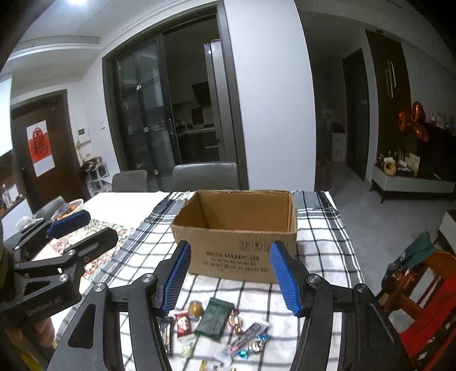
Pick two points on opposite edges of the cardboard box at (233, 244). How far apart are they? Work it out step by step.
Physical size ≈ 20.4 cm
Edge pixels: (233, 190), (233, 279)
Size in the image = 279 - 190 = 89 px
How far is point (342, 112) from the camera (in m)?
2.601
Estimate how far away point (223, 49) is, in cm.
104.6
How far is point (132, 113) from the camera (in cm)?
160.6
